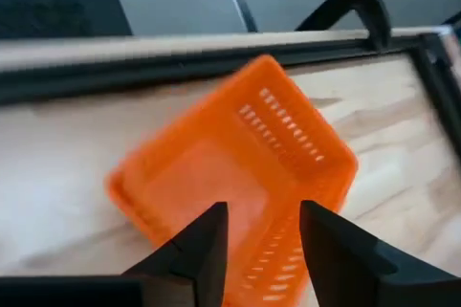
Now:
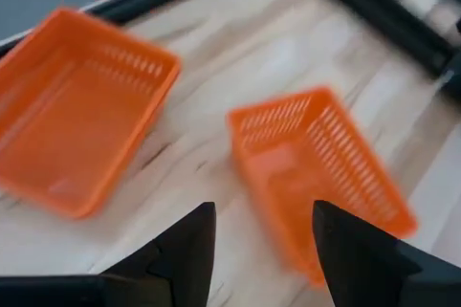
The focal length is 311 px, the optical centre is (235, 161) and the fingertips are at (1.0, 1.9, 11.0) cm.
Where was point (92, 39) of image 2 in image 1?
[274, 98]
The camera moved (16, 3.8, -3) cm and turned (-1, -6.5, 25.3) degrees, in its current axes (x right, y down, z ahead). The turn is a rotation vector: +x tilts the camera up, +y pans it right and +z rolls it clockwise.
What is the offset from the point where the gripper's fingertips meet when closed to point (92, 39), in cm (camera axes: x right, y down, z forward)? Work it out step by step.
Same point in image 1: (274, 98)
Lens distortion: small
Without the rotation = (274, 98) rotated by (1, 6.5, -25.3) degrees = (277, 73)
Shift in x = 277 - 92 = 185 px
Pixels from centre = 277 - 235 = 42 px
Depth = (focal length × move right - pixels from centre × move ahead) / shift = (311 × 16 - 42 × (-3)) / 185 = (4976 - (-126)) / 185 = 5102 / 185 = 27.6 cm
Right of the camera ≈ -12.8 cm
Down from the camera ≈ -11.0 cm
Offset = (right, down, depth) - fingertips = (-12.8, -11.0, 27.6) - (1.0, 1.9, 11.0) = (-13.8, -12.9, 16.6) cm
Between the fingers? no
